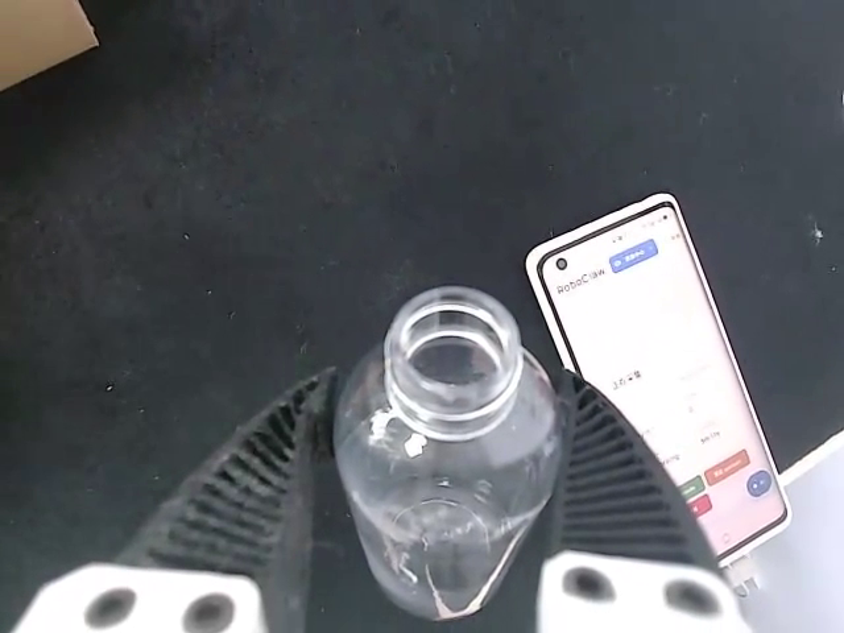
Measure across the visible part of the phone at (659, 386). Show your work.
True size ≈ 16.0 cm
Endpoints: (596, 222), (727, 563)
Size in pixels = √((727 - 596)² + (563 - 222)²) = 365 px
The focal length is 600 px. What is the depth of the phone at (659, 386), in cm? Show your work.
Distance = focal length × true size / size in pixels = 600 × 16.0 / 365 = 26.3 cm
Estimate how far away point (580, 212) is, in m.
0.253
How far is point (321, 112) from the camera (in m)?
0.231
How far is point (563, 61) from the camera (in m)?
0.253
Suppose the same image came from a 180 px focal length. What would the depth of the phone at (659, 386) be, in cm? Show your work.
Distance = focal length × true size / size in pixels = 180 × 16.0 / 365 = 7.9 cm
